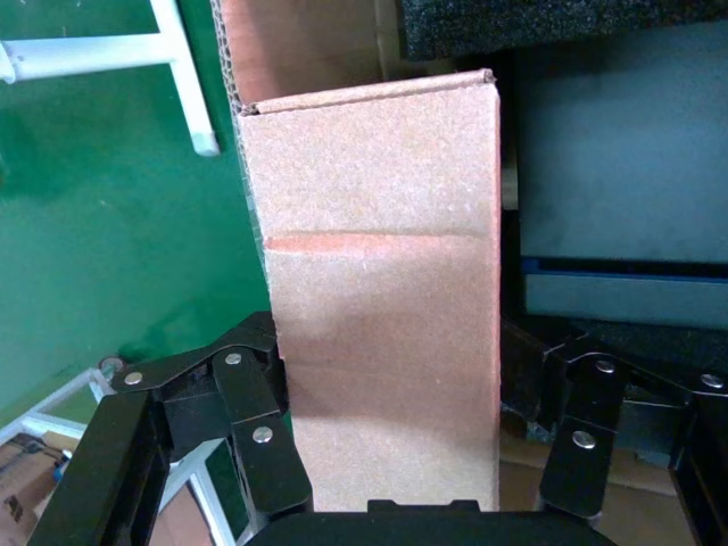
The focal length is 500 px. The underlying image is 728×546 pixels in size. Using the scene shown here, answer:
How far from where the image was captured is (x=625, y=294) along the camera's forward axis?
13.87 inches

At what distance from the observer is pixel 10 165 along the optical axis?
1321 mm

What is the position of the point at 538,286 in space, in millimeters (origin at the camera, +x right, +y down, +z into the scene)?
(131, 10, 374)

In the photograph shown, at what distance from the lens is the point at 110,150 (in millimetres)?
1140

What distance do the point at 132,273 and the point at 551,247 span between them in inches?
48.97

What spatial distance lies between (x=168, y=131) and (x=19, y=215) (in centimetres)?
71.4

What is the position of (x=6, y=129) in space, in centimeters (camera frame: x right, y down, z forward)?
(-92.4, -37.1, 125.5)

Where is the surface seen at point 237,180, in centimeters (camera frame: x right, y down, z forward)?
(-26.8, -19.5, 104.0)

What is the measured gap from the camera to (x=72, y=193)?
1.275 m

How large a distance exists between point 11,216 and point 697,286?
1.686m

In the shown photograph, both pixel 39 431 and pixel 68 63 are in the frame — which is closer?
pixel 68 63

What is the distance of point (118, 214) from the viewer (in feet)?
4.078

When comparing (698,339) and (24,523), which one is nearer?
(698,339)

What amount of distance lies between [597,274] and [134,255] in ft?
4.008

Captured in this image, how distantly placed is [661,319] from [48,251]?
5.244ft

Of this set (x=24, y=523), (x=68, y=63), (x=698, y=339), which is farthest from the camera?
(x=24, y=523)

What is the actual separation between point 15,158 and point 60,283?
1.305 feet

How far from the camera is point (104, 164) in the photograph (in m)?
1.172

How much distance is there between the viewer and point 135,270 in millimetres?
1329

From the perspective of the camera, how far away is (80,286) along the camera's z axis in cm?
147.5

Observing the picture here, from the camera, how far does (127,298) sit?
141.0 centimetres

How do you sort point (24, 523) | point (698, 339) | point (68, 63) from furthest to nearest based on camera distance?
point (24, 523) > point (68, 63) > point (698, 339)

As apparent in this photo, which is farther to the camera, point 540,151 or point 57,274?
point 57,274
